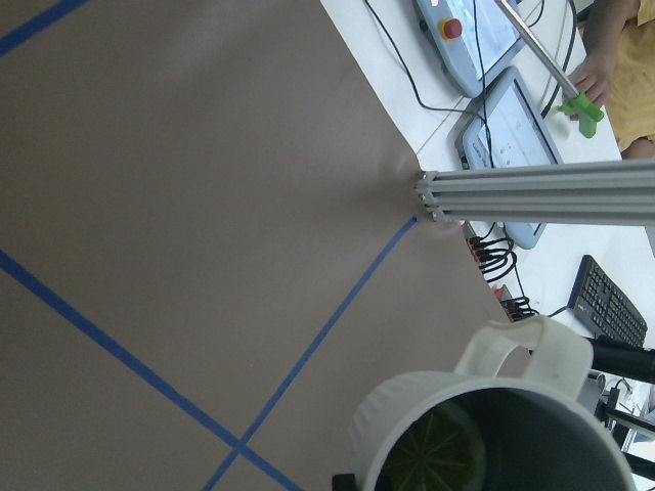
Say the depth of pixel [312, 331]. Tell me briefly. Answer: Maybe 0.534m.
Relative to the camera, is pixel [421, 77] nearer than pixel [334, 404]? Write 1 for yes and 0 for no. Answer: 0
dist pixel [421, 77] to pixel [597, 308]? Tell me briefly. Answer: About 0.746m, straight-line.
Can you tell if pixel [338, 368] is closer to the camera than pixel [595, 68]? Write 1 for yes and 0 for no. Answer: 1
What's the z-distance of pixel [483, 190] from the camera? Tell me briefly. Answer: I'd say 0.556m.
